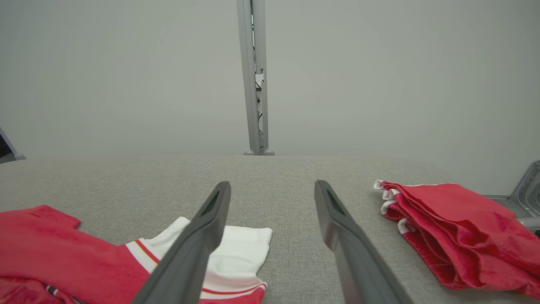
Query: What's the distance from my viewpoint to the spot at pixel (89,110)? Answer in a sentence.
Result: The range from the camera to the spot at pixel (89,110) is 0.706 meters.
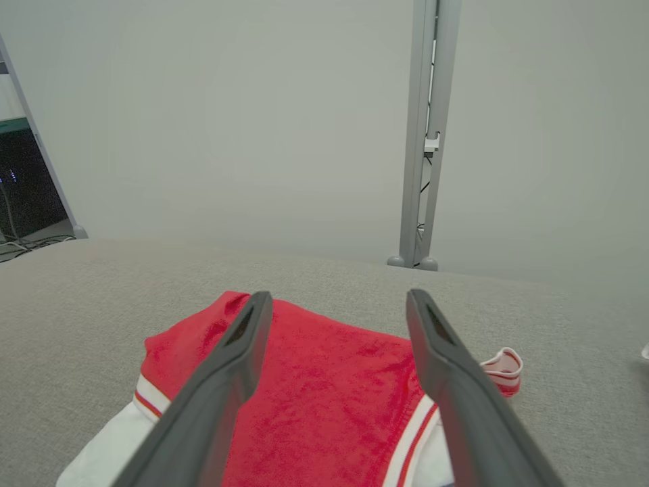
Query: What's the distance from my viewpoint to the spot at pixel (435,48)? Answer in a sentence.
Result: The range from the camera to the spot at pixel (435,48) is 0.580 meters.
